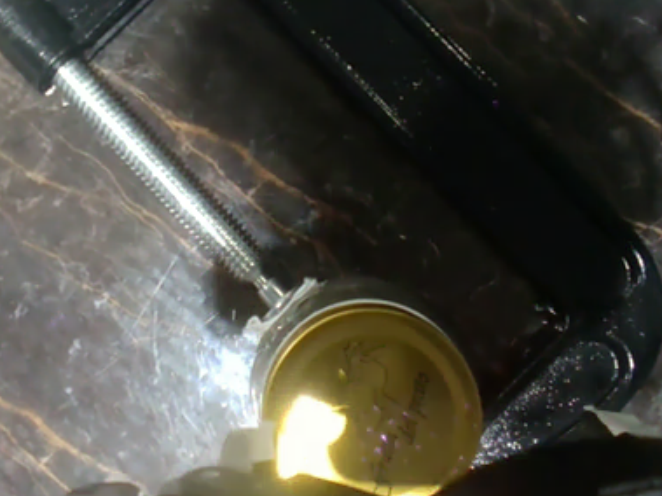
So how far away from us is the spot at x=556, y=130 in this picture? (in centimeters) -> Its depth is about 34.5 cm.
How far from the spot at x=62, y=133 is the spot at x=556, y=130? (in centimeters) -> Roughly 21.2 cm.
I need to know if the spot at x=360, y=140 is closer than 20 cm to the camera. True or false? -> false
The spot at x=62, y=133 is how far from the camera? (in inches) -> The spot at x=62, y=133 sits about 13.3 in away.
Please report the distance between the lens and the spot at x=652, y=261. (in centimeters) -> That's 33.7 cm.
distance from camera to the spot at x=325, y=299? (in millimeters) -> The spot at x=325, y=299 sits about 281 mm away.
